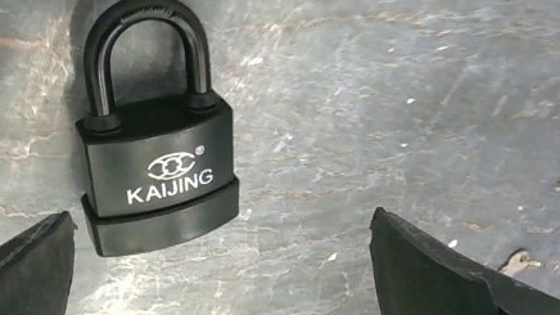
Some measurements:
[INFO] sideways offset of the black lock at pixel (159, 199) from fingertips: Left by 2.2cm.
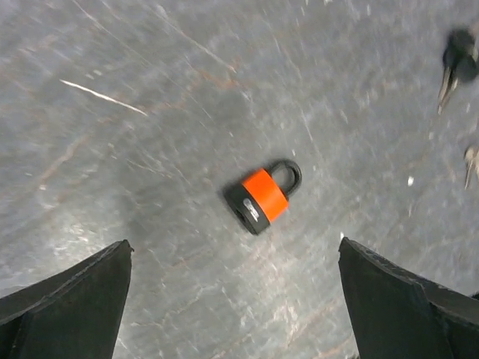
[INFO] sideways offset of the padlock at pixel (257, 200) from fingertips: Right by 1.7cm.
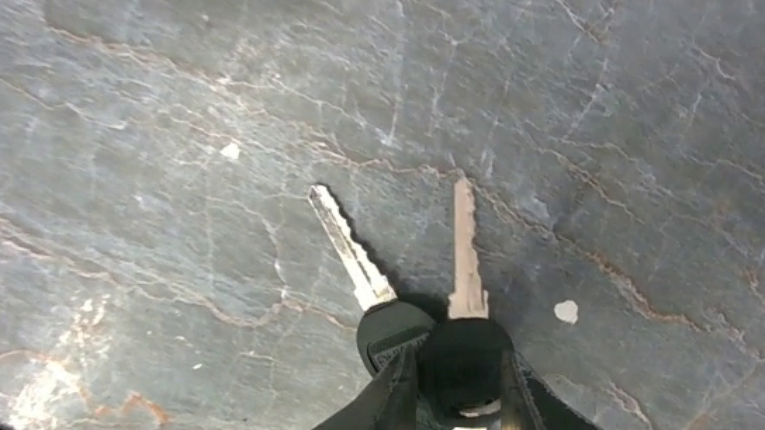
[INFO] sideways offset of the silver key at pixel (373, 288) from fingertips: Left by 2.4cm.
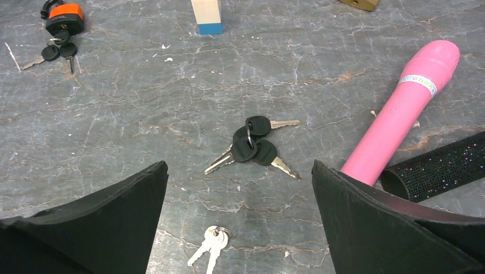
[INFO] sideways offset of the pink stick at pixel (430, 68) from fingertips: Right by 20.1cm.
